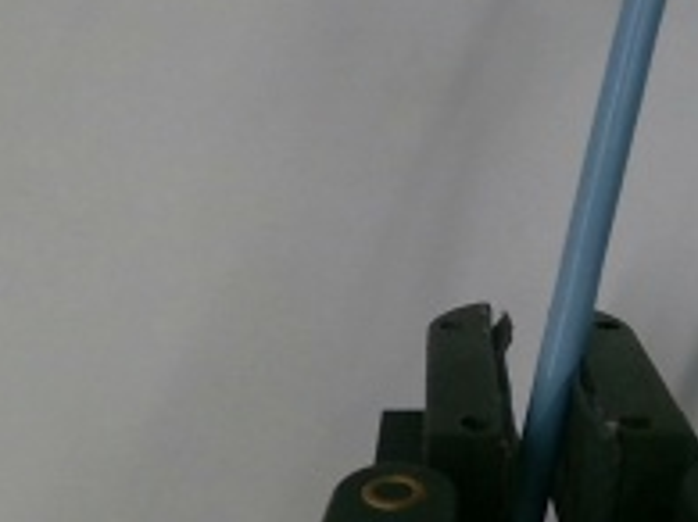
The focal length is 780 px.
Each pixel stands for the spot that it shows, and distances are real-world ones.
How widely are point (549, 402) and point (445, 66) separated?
9.4 centimetres

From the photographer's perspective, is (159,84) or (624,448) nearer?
(624,448)

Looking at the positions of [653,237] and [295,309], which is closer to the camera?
[653,237]

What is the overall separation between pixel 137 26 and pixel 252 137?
0.164 ft

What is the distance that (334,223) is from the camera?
6.31 inches

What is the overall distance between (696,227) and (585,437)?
2.60 inches

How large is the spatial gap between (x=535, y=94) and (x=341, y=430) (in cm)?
7.4

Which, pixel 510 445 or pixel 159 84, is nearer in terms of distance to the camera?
pixel 510 445

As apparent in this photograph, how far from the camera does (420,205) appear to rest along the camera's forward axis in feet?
0.50

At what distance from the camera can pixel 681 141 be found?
0.13 metres

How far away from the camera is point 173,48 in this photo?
7.67 inches

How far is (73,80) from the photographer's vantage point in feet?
0.68

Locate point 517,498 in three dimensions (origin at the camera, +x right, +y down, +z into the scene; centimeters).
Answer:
(1.8, 2.6, 8.2)

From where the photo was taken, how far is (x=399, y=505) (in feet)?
0.22

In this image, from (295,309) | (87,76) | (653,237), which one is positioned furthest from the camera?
(87,76)

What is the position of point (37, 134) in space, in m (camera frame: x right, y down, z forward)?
(-0.077, -0.031, 0.207)

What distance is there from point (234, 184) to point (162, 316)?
0.03 m

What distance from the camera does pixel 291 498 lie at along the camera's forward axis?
146mm

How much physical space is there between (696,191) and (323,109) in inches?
3.10

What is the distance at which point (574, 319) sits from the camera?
0.264 ft

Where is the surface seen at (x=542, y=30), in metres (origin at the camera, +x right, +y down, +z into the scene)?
(0.038, -0.045, 0.152)

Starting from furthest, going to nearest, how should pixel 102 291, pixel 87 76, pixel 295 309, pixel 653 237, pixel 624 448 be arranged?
pixel 87 76 > pixel 102 291 > pixel 295 309 > pixel 653 237 > pixel 624 448

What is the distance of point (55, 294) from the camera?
18.9cm
